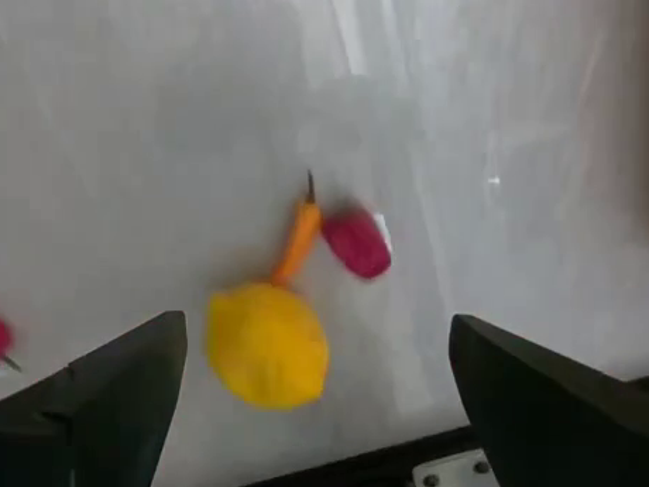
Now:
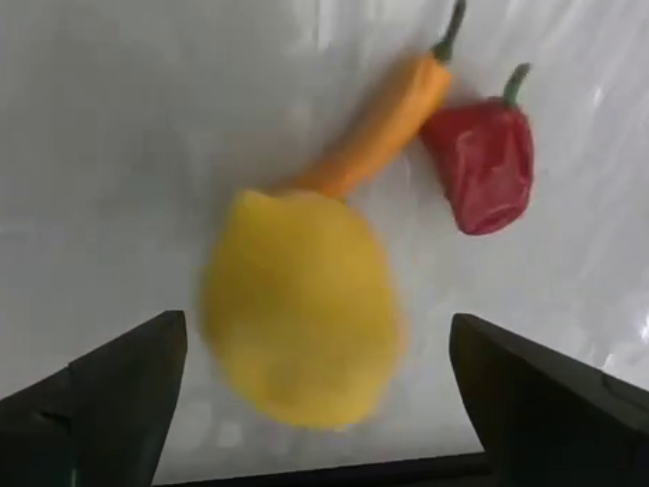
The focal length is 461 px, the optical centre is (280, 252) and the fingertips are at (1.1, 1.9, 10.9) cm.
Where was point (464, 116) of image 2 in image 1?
[331, 226]
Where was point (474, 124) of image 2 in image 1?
[337, 228]
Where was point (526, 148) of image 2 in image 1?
[372, 232]
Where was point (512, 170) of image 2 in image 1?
[371, 244]
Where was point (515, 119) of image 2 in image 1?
[356, 221]
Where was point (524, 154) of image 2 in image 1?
[371, 235]
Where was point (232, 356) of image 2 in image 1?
[227, 378]
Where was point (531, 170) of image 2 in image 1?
[382, 241]
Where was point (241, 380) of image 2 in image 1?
[238, 390]
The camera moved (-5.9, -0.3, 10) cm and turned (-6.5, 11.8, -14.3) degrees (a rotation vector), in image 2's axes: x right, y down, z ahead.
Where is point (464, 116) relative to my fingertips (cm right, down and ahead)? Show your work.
Match in image 1: (331, 226)
Lens distortion: small
Without the rotation = (331, 226) rotated by (6.5, -11.8, 14.3) degrees = (248, 175)
Shift in x = 248 - 464 = -216 px
Pixels from centre = 248 - 280 = -32 px
Depth = (focal length * move right - pixels from centre * move ahead) / shift = (461 * (-5.9) - (-32) * 10) / (-216) = (-2719.9 - (-320)) / (-216) = -2399.9 / (-216) = 11.1 cm
Right of the camera = (x - centre x) * depth / focal length = (464 - 280) * 11.1 / 461 = 4.4 cm
Down from the camera = (y - centre y) * depth / focal length = (116 - 252) * 11.1 / 461 = -3.3 cm
From the fingertips = (right, down, depth) - fingertips = (4.4, -3.3, 11.1) - (1.1, 1.9, 10.9) = (3.3, -5.2, 0.2) cm
Between the fingers? no
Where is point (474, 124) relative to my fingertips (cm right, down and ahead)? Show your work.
Match in image 1: (337, 228)
Lens distortion: small
Without the rotation = (337, 228) rotated by (6.5, -11.8, 14.3) degrees = (253, 179)
Shift in x = 253 - 474 = -221 px
Pixels from centre = 253 - 280 = -27 px
Depth = (focal length * move right - pixels from centre * move ahead) / shift = (461 * (-5.9) - (-27) * 10) / (-221) = (-2719.9 - (-270)) / (-221) = -2449.9 / (-221) = 11.1 cm
Right of the camera = (x - centre x) * depth / focal length = (474 - 280) * 11.1 / 461 = 4.7 cm
Down from the camera = (y - centre y) * depth / focal length = (124 - 252) * 11.1 / 461 = -3.1 cm
From the fingertips = (right, down, depth) - fingertips = (4.7, -3.1, 11.1) - (1.1, 1.9, 10.9) = (3.6, -5.0, 0.2) cm
Between the fingers? no
